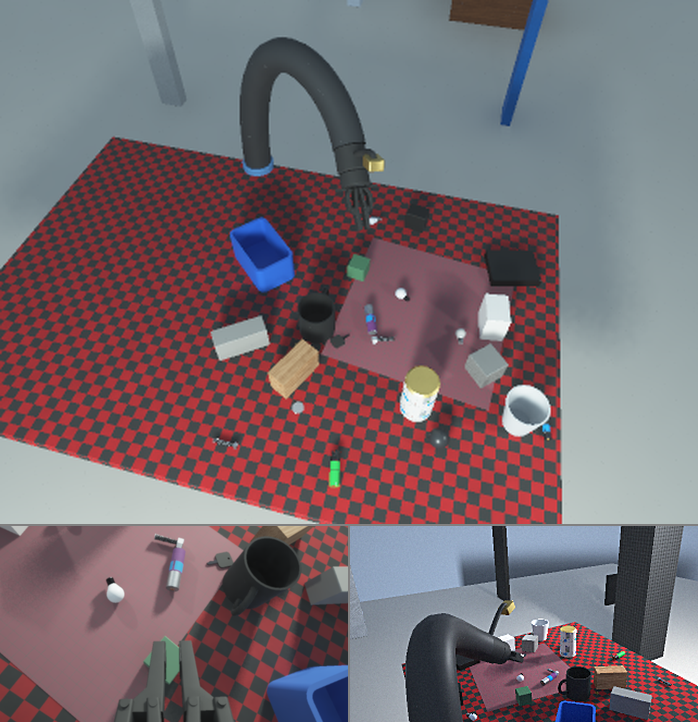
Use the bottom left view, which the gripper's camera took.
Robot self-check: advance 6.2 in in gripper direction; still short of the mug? Yes.
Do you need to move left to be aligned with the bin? No.
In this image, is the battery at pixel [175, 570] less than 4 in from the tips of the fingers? No.
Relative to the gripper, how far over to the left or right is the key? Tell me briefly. 3.6 in to the right.
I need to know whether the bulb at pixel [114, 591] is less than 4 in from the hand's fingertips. No.
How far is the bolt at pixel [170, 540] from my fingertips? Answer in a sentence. It measures 9.6 in.
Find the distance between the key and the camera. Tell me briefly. Somewhere near 14.5 in.
